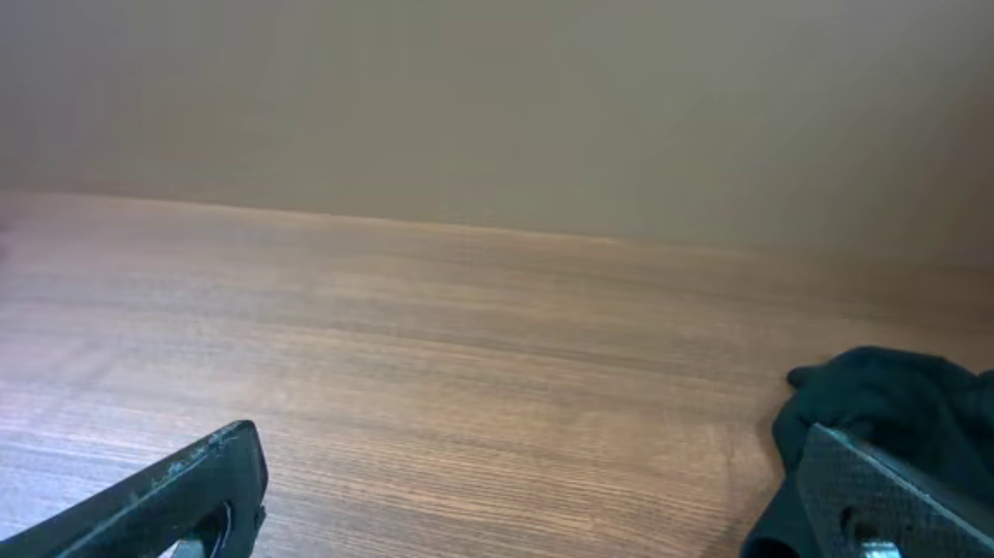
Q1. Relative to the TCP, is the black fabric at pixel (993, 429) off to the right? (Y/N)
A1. Y.

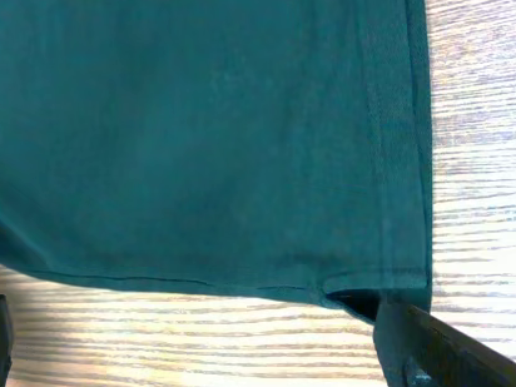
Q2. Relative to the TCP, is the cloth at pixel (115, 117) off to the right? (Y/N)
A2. N.

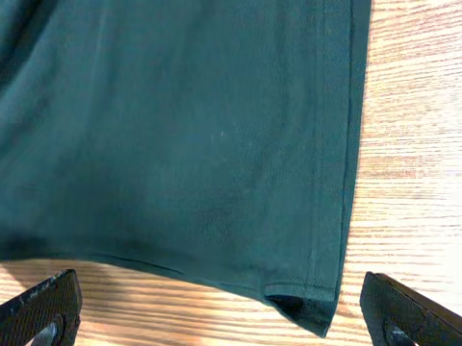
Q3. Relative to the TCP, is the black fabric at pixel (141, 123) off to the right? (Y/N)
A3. N.

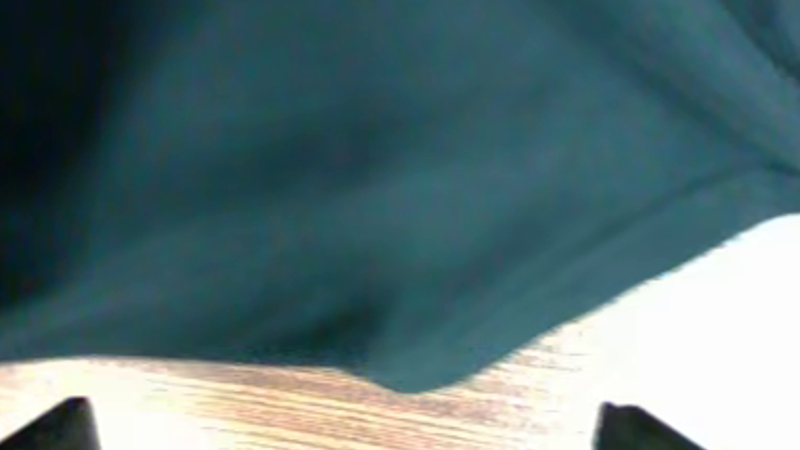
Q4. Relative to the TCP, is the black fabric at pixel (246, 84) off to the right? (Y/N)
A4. N.

